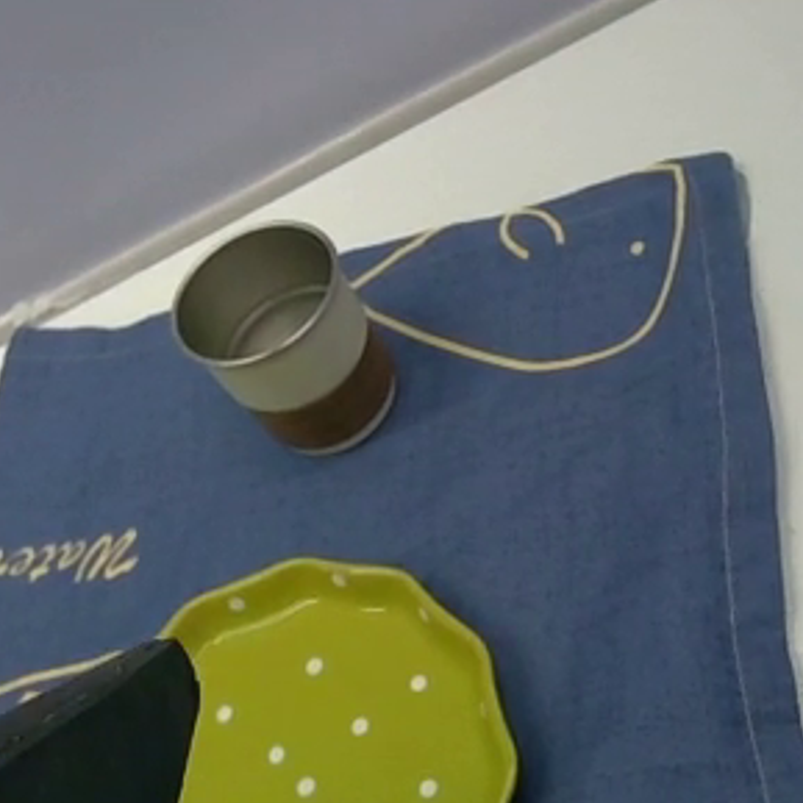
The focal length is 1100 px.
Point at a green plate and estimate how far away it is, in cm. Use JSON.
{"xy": [351, 765], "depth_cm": 42.6}
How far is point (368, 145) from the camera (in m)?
0.626
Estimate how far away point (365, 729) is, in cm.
43.1
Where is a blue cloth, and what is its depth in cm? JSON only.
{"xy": [579, 507], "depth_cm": 45.3}
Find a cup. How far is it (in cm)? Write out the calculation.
Pixel: (270, 312)
Edges: (214, 253), (381, 420)
Size in pixels = sqrt((381 - 214)^2 + (420 - 253)^2) = 236 px
Physical size: about 10.3 cm
Depth = focal length * physical size / size in pixels = 1100 * 10.3 / 236 = 48.0 cm
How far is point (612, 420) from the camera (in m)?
0.468
